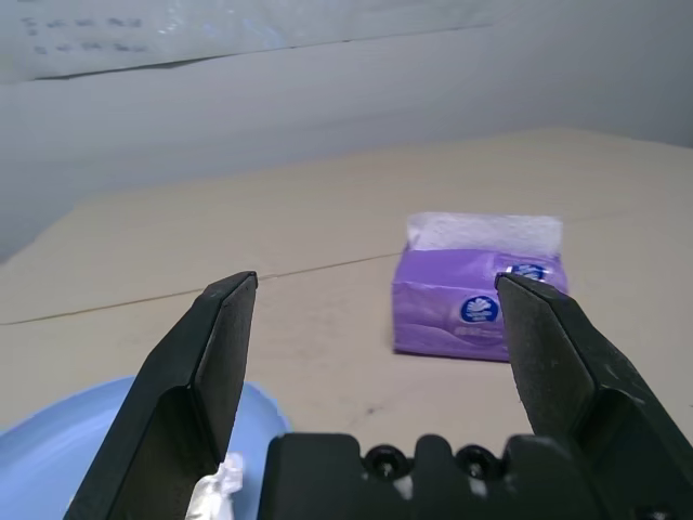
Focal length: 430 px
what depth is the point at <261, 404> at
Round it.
24 centimetres
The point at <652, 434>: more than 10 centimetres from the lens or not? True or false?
false
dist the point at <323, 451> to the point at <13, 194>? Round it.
160 centimetres
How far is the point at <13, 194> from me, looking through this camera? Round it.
128 centimetres
